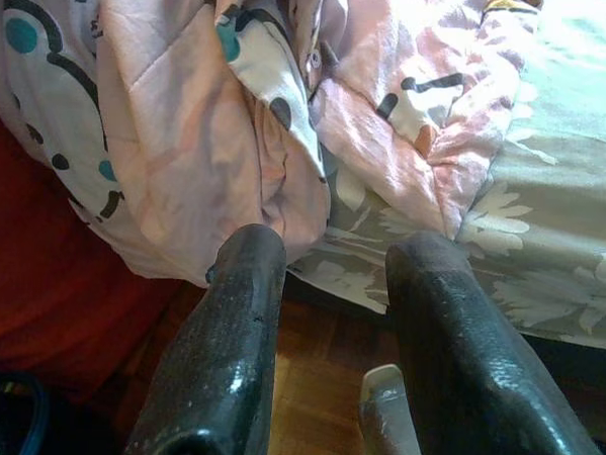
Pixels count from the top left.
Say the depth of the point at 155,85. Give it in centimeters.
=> 29.2cm
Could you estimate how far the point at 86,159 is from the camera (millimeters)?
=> 398mm
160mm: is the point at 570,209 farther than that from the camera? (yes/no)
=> yes
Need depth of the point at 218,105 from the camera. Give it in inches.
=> 12.0in
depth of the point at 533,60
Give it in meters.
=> 0.334m
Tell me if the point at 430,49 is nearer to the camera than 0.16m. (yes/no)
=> no
